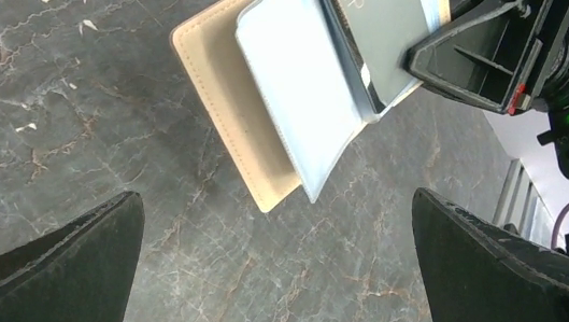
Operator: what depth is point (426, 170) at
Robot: That's 0.488 m.
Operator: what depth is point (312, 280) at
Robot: That's 0.301 m.
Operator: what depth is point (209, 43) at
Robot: That's 0.185 m.
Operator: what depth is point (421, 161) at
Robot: That's 0.486 m.
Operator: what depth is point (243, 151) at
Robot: That's 0.212 m.
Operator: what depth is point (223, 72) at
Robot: That's 0.192 m.
